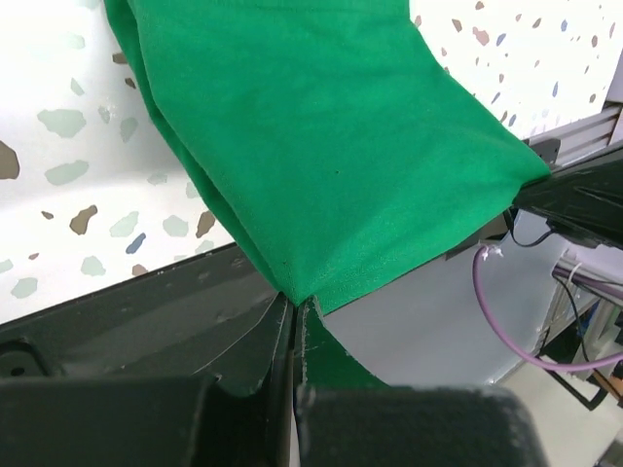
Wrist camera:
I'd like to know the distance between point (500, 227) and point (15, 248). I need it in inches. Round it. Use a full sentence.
As the crow flies, point (500, 227) to point (15, 248) is 21 in.
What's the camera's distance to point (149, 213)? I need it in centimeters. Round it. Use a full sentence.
Seen from the camera, point (149, 213) lies at a depth of 24 cm.
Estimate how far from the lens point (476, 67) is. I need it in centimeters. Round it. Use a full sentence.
Relative to the camera, point (476, 67) sits at a depth of 36 cm.
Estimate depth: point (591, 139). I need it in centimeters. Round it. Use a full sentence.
In this image, the depth of point (591, 139) is roughly 59 cm.
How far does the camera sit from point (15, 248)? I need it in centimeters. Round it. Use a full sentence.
Along the camera's viewing axis, point (15, 248) is 20 cm out.
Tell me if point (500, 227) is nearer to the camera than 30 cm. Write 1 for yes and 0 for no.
0
